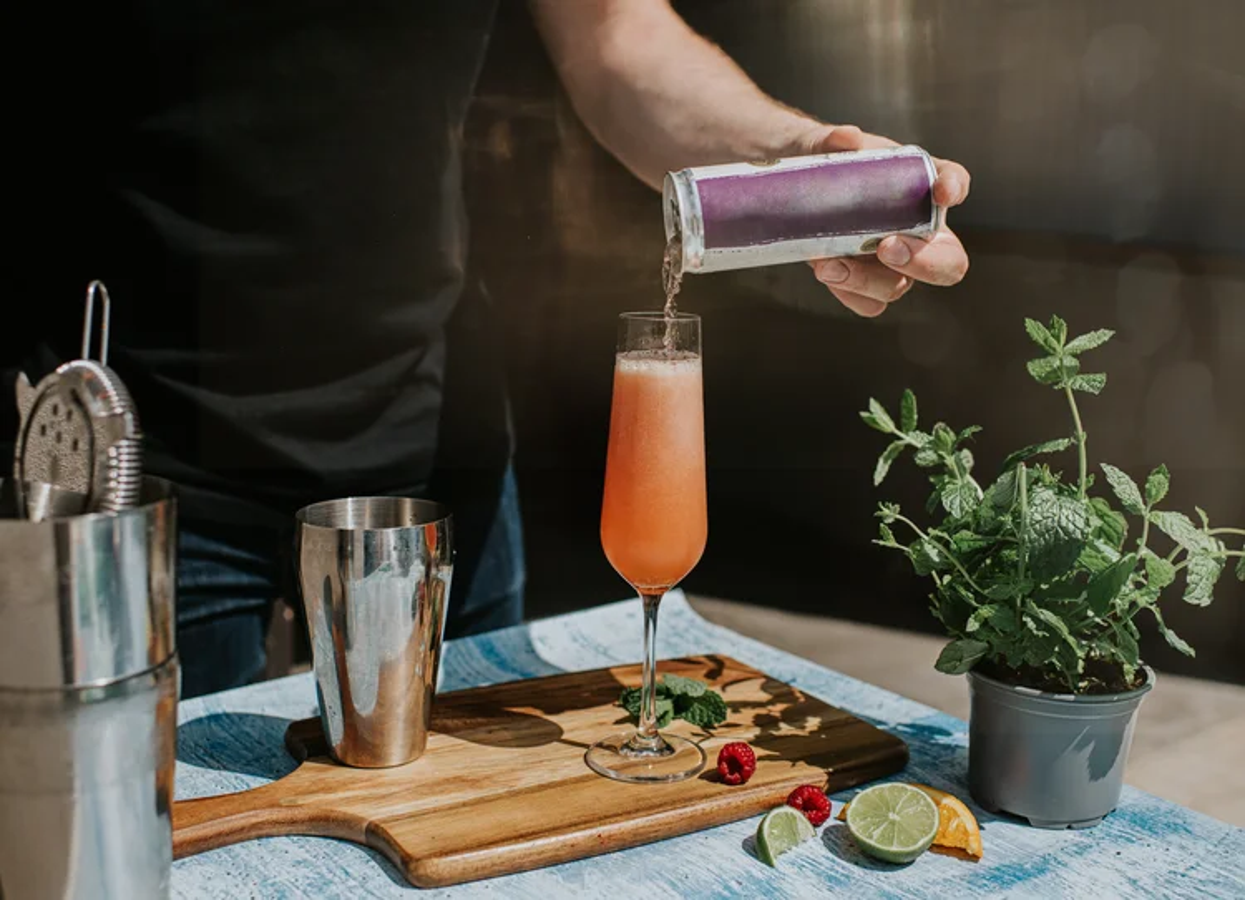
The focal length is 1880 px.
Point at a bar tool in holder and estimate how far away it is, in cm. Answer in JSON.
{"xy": [78, 434], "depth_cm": 76.7}
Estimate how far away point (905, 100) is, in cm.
117.8
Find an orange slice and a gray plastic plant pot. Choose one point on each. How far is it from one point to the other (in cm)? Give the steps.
Orange slice: pixel (950, 824), depth ≈ 91.6 cm
Gray plastic plant pot: pixel (1049, 751), depth ≈ 93.1 cm
Gap across the image ≈ 6.2 cm
Depth gap = 93.1 - 91.6 = 1.5 cm
Distance = sqrt(gap across the image^2 + depth gap^2) = sqrt(6.2^2 + 1.5^2) = 6.4 cm
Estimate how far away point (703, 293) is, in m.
1.273
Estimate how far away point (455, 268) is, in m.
1.276
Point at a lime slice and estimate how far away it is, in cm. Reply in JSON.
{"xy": [893, 822], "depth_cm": 91.0}
